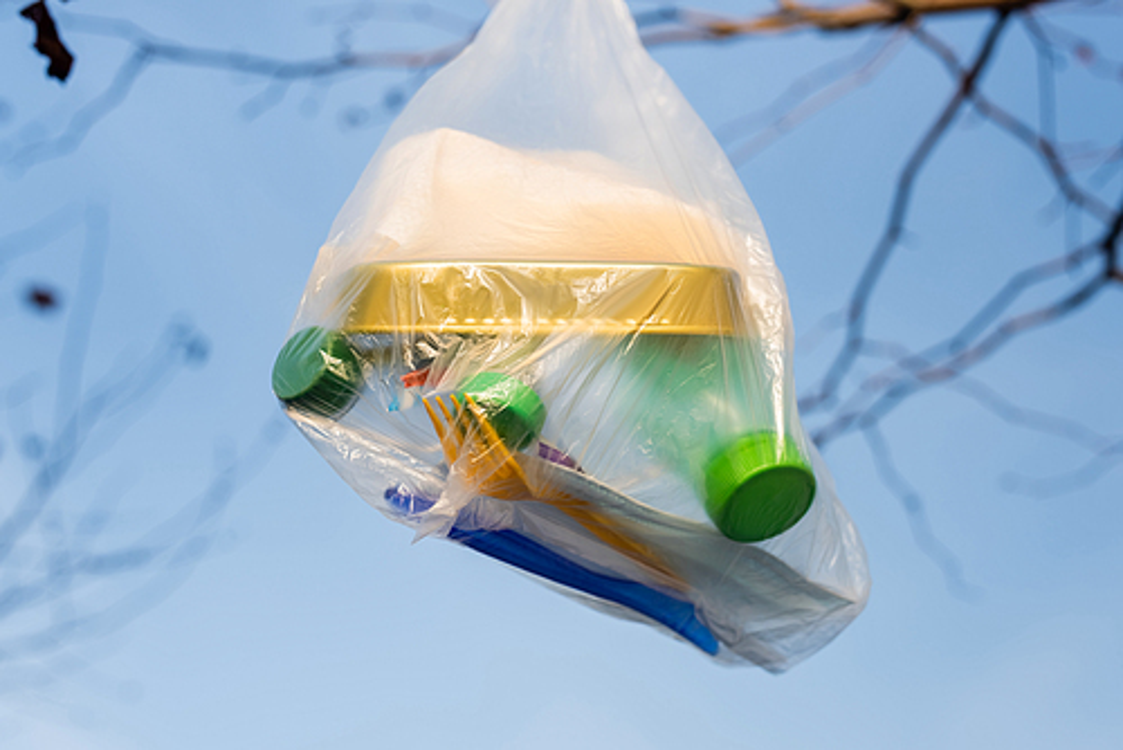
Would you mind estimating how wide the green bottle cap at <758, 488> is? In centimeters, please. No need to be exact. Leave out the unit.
4
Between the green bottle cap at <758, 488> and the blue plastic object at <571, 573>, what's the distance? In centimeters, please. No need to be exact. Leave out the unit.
9
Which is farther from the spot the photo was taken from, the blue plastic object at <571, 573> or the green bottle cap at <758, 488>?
blue plastic object
